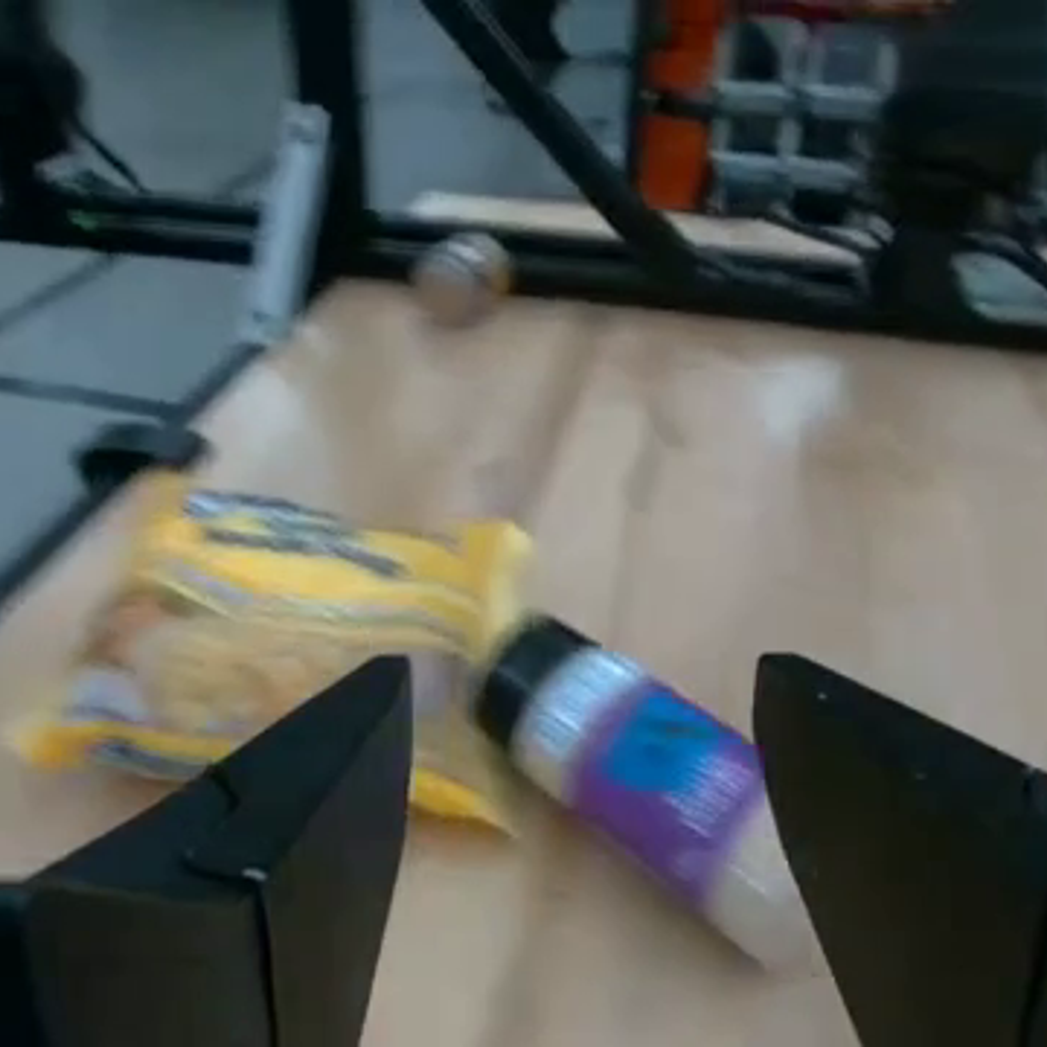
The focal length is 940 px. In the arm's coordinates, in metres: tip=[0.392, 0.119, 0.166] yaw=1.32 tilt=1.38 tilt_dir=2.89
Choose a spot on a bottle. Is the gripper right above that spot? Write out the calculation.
Bottle: pixel (647, 769)
Going straight down, the gripper lands: below the image
Gap right in the image ≈ 0.031 m
Gap up in the image ≈ 0.094 m
Image right, in the arm's axes = (cos(yaw), sin(yaw)) = (cos(1.32), sin(1.32)) = (0.248, 0.969)
Image up, in the arm's axes = (-sin(yaw), cos(yaw)) = (-0.969, 0.248)
Move = gap right × image right + gap up × image up = 0.031 × (0.248, 0.969) + 0.094 × (-0.969, 0.248) = (-0.083, 0.053) m
Target = tip + move = (0.392, 0.119) + (-0.083, 0.053) = (0.309, 0.172) m
Distance to move = √((-0.083)² + 0.053²) = 0.098 m
Lined up (within 0.02 m)? 0.098 ≥ 0.02, so no
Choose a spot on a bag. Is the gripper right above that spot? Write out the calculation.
Bag: pixel (286, 623)
Going straight down, the gripper lands: below the image
Gap right in the image ≈ -0.074 m
Gap up in the image ≈ 0.146 m
Image right, in the arm's axes = (cos(yaw), sin(yaw)) = (cos(1.32), sin(1.32)) = (0.248, 0.969)
Image up, in the arm's axes = (-sin(yaw), cos(yaw)) = (-0.969, 0.248)
Move = gap right × image right + gap up × image up = -0.074 × (0.248, 0.969) + 0.146 × (-0.969, 0.248) = (-0.160, -0.035) m
Target = tip + move = (0.392, 0.119) + (-0.160, -0.035) = (0.232, 0.084) m
Distance to move = √((-0.160)² + (-0.035)²) = 0.164 m
Lined up (within 0.02 m)? 0.164 ≥ 0.02, so no
